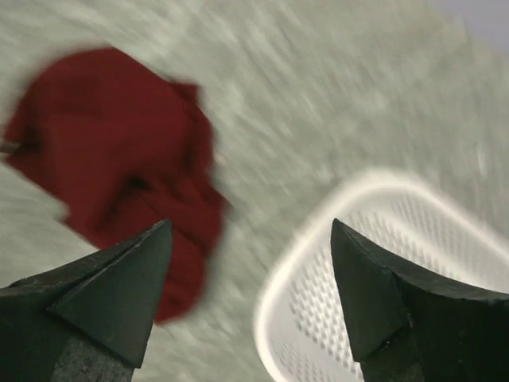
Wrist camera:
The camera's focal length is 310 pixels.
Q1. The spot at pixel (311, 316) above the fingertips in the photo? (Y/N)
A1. N.

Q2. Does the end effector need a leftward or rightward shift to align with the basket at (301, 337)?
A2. right

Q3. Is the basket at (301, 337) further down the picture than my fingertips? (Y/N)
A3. Y.

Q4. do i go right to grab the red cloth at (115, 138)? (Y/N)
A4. N.

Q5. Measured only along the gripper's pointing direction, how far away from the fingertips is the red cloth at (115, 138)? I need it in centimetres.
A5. 16

